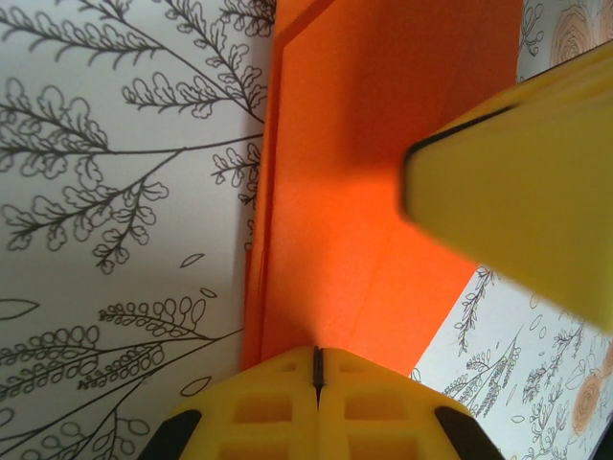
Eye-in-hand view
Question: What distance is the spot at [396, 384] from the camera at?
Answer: 71 millimeters

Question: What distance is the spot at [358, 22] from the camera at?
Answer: 85 millimeters

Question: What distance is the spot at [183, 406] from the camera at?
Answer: 65 millimeters

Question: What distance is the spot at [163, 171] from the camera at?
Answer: 68 millimeters

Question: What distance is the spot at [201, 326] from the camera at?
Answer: 77 millimeters

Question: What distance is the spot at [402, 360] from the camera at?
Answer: 116 millimeters

